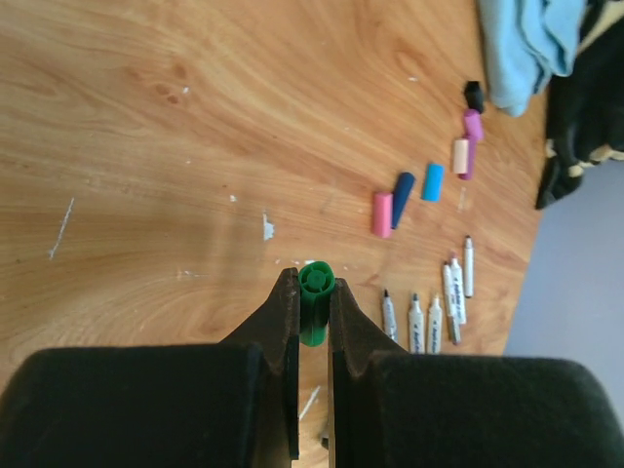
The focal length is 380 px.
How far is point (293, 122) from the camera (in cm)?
19.7
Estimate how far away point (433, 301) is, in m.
0.376
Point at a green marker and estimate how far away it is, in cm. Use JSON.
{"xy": [317, 280], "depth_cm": 12.3}
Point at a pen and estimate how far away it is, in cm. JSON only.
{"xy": [388, 309], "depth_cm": 30.4}
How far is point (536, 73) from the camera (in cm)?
37.6
